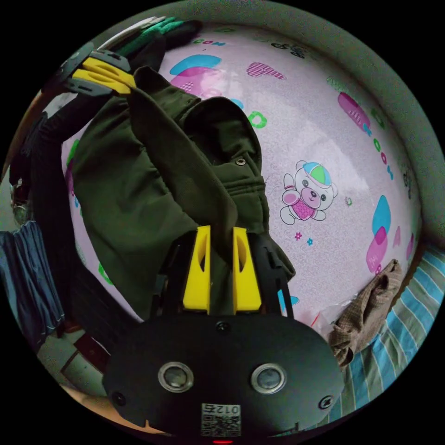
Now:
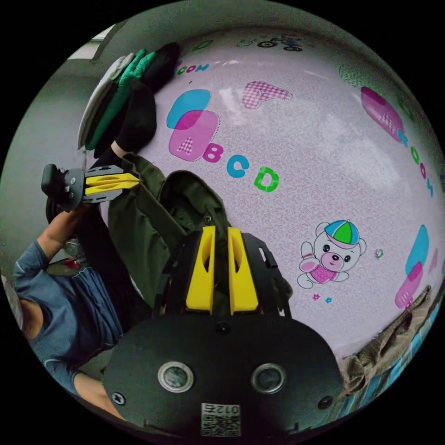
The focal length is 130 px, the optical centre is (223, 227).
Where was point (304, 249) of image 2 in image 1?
[286, 180]
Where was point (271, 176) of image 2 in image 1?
[260, 118]
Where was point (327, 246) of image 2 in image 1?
[306, 181]
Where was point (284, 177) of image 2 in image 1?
[272, 121]
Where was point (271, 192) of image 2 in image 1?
[260, 129]
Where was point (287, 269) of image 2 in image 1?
[270, 200]
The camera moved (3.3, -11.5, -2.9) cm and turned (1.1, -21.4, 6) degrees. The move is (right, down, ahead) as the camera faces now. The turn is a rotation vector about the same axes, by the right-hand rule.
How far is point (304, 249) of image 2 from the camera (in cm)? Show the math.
Match in image 1: (286, 180)
Lens distortion: too large to triangulate
Estimated depth ≈ 16.7 cm
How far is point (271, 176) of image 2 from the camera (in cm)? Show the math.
Match in image 1: (260, 118)
Lens distortion: too large to triangulate
Estimated depth ≈ 17.0 cm
